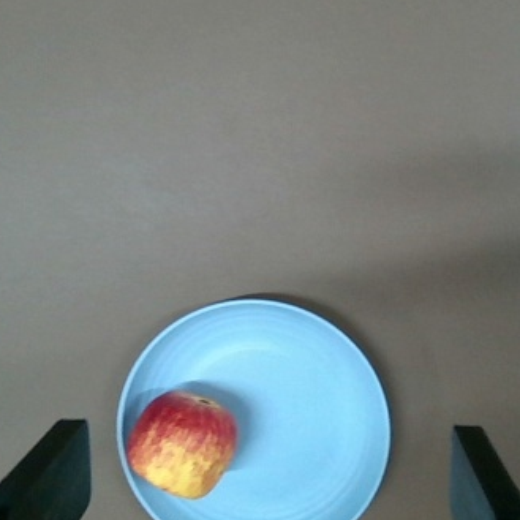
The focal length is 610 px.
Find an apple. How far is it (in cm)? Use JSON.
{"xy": [180, 444], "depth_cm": 40.2}
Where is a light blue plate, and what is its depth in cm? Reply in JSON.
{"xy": [302, 395], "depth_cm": 46.2}
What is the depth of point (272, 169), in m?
0.456
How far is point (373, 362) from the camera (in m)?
0.464
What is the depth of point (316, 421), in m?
0.463
